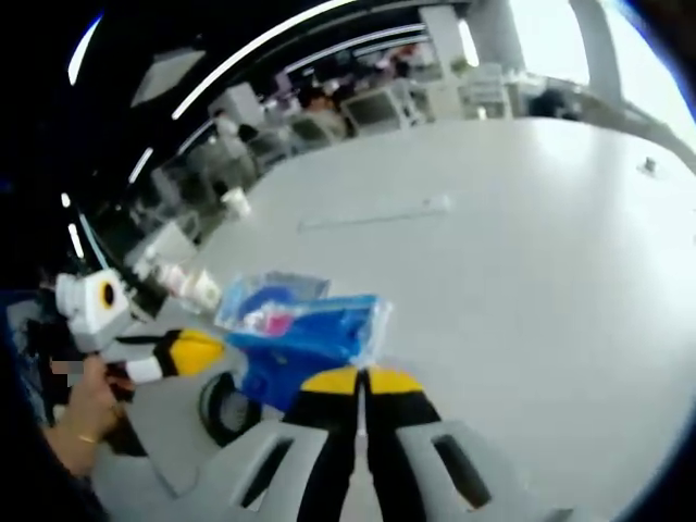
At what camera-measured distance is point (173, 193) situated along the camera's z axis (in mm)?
3270

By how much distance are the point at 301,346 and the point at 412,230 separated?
262 millimetres

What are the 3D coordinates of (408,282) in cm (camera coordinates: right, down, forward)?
(6.3, 2.2, 28.5)

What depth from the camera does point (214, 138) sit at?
306.6 cm

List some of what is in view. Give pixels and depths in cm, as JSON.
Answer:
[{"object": "packet", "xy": [310, 332], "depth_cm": 15.5}]

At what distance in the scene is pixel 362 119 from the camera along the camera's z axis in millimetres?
1603

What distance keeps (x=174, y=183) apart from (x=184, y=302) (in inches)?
183.56

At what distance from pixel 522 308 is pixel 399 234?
210 mm

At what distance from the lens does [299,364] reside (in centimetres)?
14.5

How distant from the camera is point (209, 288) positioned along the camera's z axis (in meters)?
0.343

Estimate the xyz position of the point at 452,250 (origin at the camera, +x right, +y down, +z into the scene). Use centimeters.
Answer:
(12.8, -1.9, 29.3)

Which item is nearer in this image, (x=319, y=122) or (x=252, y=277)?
(x=252, y=277)

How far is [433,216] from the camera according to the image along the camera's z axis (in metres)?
0.353

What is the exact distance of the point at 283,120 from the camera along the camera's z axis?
109.44 inches

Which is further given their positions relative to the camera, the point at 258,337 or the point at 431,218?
the point at 431,218

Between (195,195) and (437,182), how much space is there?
15.774 ft

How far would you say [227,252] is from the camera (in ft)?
1.739

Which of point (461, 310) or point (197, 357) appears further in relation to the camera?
point (461, 310)
